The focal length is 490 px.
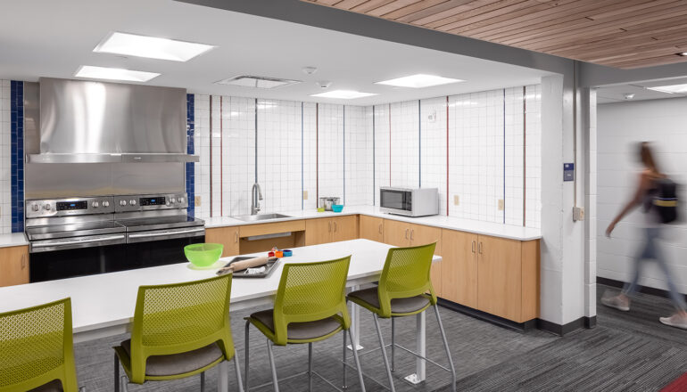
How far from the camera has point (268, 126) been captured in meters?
5.96

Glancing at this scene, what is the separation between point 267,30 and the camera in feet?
9.05

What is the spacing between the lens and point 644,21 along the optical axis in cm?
247

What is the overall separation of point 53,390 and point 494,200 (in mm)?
4313

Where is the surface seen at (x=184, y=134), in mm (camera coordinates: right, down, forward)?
(-1697, -661, 5188)

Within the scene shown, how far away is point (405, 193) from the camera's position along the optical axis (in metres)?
5.55

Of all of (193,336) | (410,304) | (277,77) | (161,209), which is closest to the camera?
(193,336)

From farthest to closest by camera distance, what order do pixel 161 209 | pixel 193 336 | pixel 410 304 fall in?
pixel 161 209 → pixel 410 304 → pixel 193 336

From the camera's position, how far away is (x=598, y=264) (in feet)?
19.4

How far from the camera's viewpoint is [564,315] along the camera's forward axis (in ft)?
14.1

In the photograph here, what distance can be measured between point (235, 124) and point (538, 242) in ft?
11.6

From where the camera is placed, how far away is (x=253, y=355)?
384cm

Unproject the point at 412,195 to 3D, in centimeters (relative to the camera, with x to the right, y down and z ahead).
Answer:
(77, 0, 543)

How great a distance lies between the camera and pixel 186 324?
222 cm

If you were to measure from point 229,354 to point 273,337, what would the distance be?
29 centimetres

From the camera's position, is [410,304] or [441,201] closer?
[410,304]

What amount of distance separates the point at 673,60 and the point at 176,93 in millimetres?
4427

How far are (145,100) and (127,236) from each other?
4.65 feet

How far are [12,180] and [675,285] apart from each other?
22.1 feet

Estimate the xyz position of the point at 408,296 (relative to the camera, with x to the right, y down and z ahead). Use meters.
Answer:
(0.40, 0.62, 3.03)

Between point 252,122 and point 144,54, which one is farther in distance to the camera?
point 252,122

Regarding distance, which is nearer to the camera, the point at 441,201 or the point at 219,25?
the point at 219,25

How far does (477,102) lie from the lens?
5.26m
